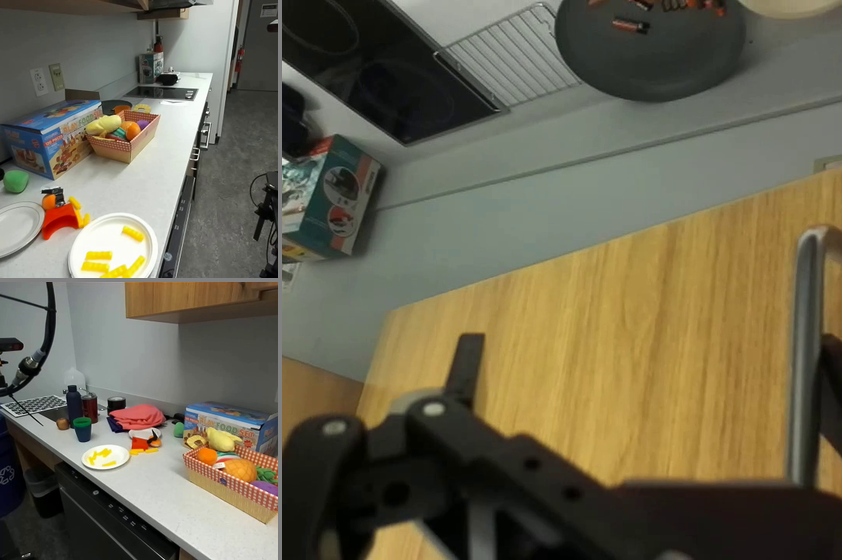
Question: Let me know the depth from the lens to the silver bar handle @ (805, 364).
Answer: Depth: 154 millimetres.

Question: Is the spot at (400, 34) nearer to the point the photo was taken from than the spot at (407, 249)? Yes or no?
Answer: yes

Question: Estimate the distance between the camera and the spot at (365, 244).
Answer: Its depth is about 1302 millimetres.

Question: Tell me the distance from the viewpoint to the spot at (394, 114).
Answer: 1139 millimetres.

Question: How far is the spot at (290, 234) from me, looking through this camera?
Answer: Around 1173 millimetres.

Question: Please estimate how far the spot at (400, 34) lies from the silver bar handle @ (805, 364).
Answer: The distance is about 937 millimetres.

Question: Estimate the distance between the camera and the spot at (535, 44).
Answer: Somewhere near 892 millimetres.

